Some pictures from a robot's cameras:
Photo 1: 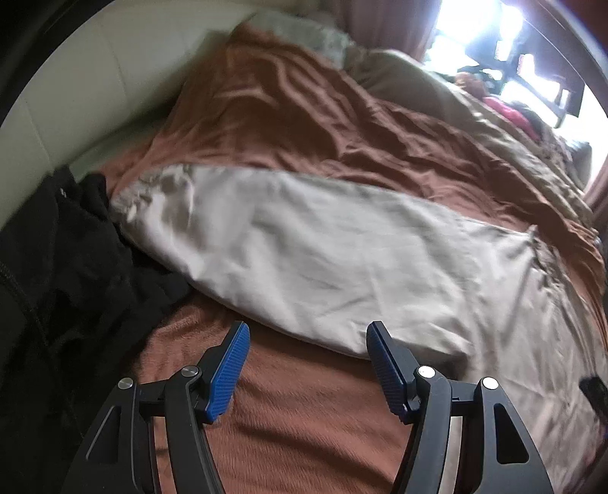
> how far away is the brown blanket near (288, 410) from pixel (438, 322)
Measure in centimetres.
16.3
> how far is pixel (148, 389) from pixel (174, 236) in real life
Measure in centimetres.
17.6
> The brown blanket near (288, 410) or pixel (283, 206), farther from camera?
pixel (283, 206)
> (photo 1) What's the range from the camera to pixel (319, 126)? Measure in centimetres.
35.5
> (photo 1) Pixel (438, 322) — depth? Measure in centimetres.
20.1
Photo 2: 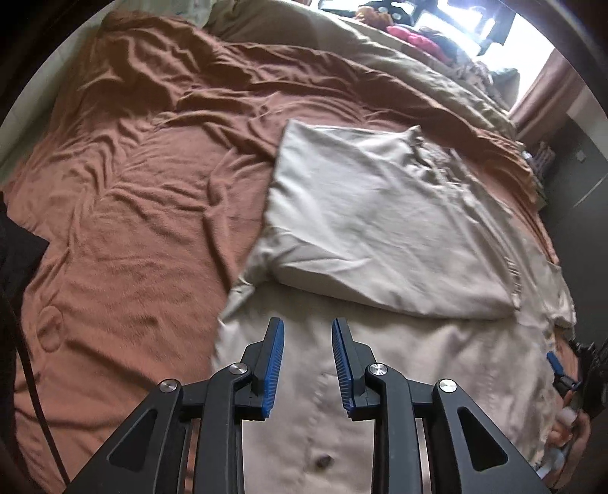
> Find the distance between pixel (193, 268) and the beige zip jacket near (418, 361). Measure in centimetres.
24.4
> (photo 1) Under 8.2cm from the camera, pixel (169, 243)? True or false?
false
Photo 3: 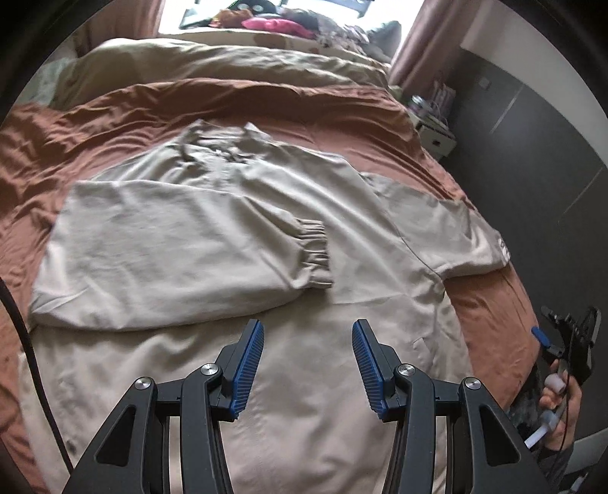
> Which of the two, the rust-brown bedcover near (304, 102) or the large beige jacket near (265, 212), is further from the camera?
rust-brown bedcover
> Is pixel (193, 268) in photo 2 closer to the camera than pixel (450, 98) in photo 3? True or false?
true
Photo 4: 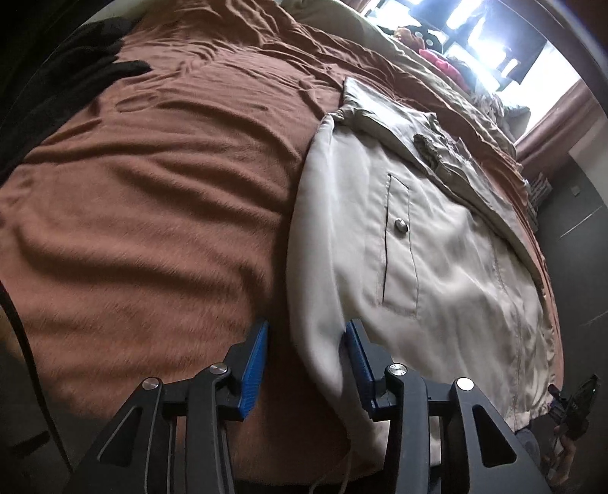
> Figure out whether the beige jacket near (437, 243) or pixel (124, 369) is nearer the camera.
pixel (124, 369)
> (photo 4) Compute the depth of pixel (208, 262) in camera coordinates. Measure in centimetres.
12.0
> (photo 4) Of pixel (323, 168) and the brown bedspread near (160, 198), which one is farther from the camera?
pixel (323, 168)
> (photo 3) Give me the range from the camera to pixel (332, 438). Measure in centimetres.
19.6
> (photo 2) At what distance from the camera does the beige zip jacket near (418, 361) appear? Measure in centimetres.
20.7
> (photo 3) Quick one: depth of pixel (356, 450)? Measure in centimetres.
18.8
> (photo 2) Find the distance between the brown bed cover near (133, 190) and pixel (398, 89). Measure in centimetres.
64.2
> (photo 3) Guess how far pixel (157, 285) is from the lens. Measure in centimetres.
23.9
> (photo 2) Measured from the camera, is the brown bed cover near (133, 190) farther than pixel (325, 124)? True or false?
false
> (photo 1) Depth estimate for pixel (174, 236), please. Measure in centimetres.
20.5
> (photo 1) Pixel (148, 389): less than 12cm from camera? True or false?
true
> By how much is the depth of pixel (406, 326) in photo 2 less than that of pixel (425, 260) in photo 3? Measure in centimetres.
15.2
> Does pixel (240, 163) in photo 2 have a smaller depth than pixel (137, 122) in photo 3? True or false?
true
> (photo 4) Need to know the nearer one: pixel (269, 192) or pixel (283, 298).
pixel (283, 298)
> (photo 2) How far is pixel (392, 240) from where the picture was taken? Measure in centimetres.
27.5
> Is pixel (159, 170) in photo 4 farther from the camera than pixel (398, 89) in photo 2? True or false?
false
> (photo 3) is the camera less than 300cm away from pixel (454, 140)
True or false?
true
